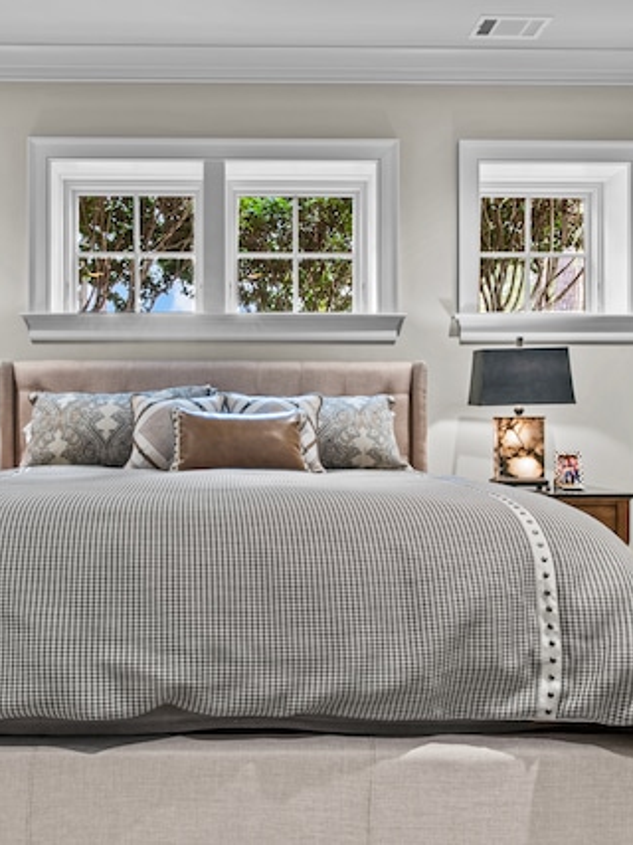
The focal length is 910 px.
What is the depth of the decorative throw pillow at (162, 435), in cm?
329.7
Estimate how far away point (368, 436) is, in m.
3.453
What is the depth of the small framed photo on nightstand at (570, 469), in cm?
382.0
